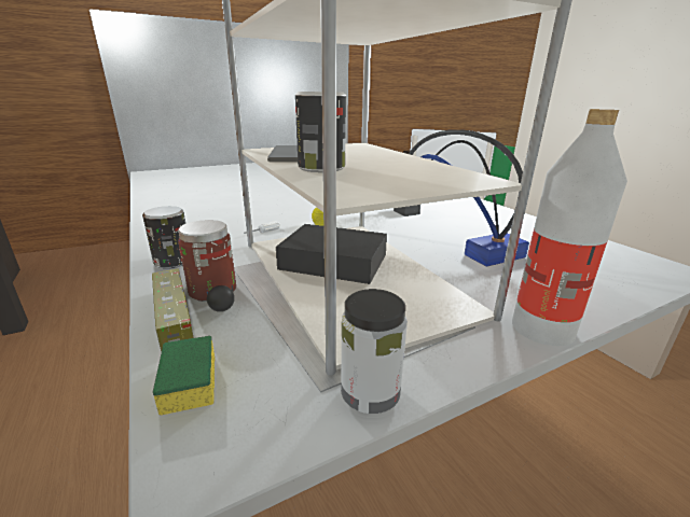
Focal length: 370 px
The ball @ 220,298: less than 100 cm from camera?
yes
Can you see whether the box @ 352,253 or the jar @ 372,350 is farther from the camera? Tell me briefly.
The box is the more distant one.
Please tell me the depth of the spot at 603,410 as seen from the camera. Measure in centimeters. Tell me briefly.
About 132.5 cm.
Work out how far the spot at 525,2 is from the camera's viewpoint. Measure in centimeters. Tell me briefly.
39.0 cm or so.
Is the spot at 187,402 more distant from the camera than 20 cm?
yes
